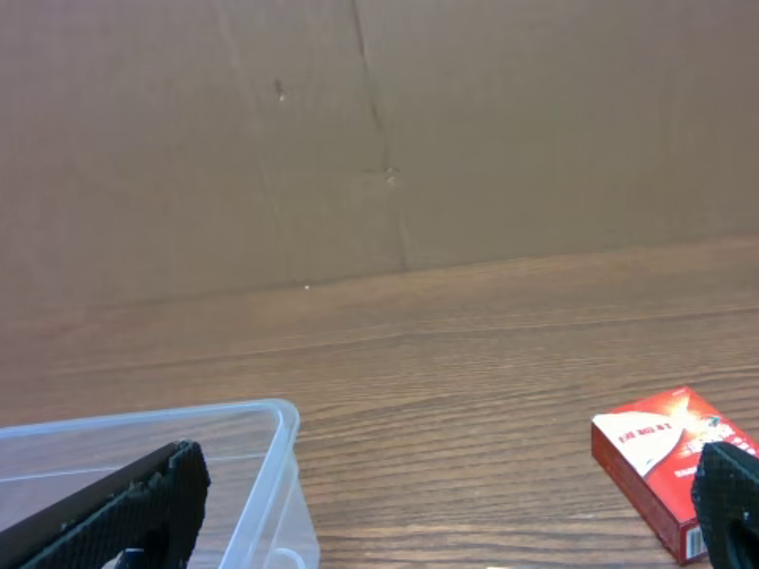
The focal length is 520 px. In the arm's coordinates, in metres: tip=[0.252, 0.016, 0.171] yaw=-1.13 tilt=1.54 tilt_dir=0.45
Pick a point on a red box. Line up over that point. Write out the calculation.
Red box: at (653, 433)
Where the gripper would land: below the picture
Gap right in the picture ~ 0.102 m
Gap up in the picture ~ 0.164 m
Picture right, in the arm's axes = (cos(yaw), sin(yaw)) = (cos(-1.13), sin(-1.13)) = (0.427, -0.904)
Picture up, in the arm's axes = (-sin(yaw), cos(yaw)) = (0.904, 0.427)
Move = gap right * picture right + gap up * picture up = 0.102 * (0.427, -0.904) + 0.164 * (0.904, 0.427) = (0.192, -0.022) m
Target = tip + move = (0.252, 0.016) + (0.192, -0.022) = (0.444, -0.006) m
Distance to move = sqrt(0.192**2 + (-0.022)**2) = 0.193 m
Lined up to begin with (within 0.02 m)? 0.193 >= 0.02, so no
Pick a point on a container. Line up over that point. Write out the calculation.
Container: at (13, 468)
Where the gripper would land: below the picture
Gap right in the picture ~ -0.265 m
Gap up in the picture ~ 0.141 m
Picture right, in the arm's axes = (cos(yaw), sin(yaw)) = (cos(-1.13), sin(-1.13)) = (0.427, -0.904)
Picture up, in the arm's axes = (-sin(yaw), cos(yaw)) = (0.904, 0.427)
Move = gap right * picture right + gap up * picture up = -0.265 * (0.427, -0.904) + 0.141 * (0.904, 0.427) = (0.014, 0.300) m
Target = tip + move = (0.252, 0.016) + (0.014, 0.300) = (0.266, 0.316) m
Distance to move = sqrt(0.014**2 + 0.300**2) = 0.300 m
Lined up to begin with (within 0.02 m)? 0.300 >= 0.02, so no
